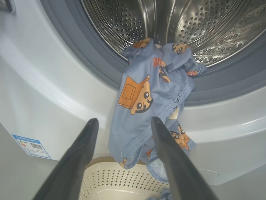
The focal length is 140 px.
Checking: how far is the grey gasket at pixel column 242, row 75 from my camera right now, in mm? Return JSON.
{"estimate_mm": 202}

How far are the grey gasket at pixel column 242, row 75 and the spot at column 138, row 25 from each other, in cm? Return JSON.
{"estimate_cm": 40.2}

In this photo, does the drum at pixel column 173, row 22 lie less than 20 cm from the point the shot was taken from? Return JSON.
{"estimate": false}

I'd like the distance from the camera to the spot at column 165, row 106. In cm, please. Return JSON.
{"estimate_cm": 19.3}

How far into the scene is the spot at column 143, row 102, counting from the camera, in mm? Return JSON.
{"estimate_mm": 188}

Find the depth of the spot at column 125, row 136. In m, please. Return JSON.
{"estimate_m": 0.191}

